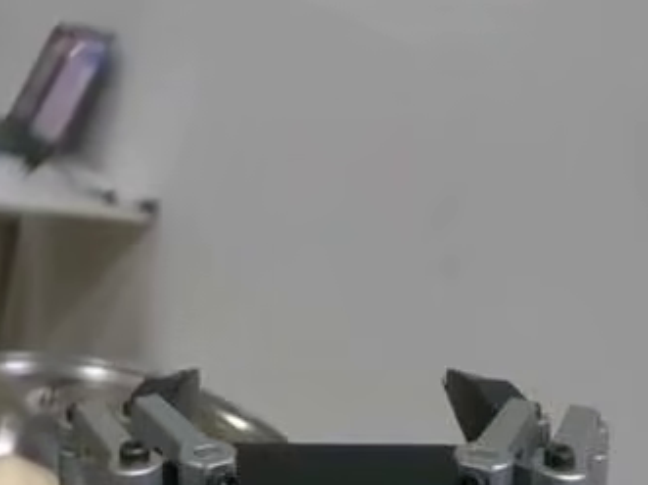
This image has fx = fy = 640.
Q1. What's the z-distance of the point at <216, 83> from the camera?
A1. 86.3 cm

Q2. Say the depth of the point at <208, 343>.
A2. 83.2 cm

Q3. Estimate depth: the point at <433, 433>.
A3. 54.4 cm

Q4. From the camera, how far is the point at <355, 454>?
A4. 16.0 cm

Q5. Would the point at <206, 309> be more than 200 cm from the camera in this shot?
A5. No

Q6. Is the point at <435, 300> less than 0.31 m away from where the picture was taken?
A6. No

